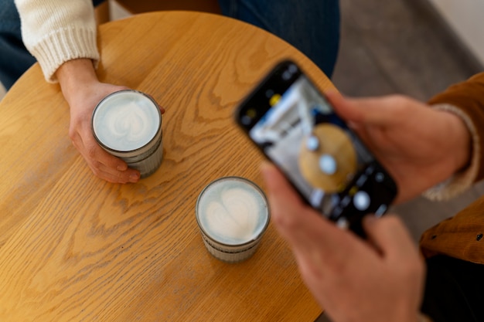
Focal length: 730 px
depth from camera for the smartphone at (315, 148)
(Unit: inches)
24.9 inches
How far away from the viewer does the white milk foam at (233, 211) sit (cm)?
70.6 centimeters
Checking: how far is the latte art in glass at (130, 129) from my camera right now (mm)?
729 millimeters
